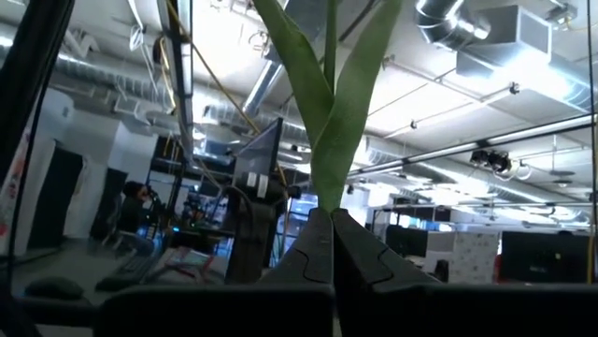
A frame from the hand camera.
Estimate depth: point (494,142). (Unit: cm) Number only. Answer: 300.2
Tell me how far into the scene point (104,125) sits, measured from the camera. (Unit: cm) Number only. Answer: 460.5
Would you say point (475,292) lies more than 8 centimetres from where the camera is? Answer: nope
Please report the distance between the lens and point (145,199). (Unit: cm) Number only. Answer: 420.2
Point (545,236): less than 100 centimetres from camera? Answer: nope
